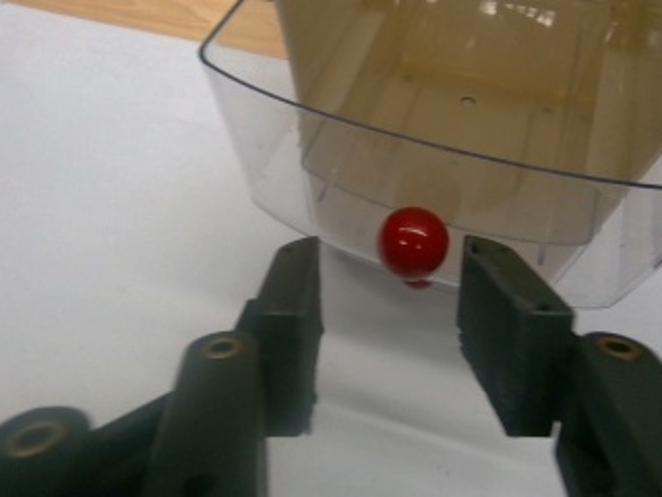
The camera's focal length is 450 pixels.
Seen from the camera, of the surface at <338, 266> and the surface at <501, 460> the further one is the surface at <338, 266>.
Between the surface at <158, 69> and the surface at <540, 92>, the one that comes first in depth is the surface at <540, 92>.
The surface at <338, 266> lies at a distance from the surface at <495, 145> of about 12 centimetres.
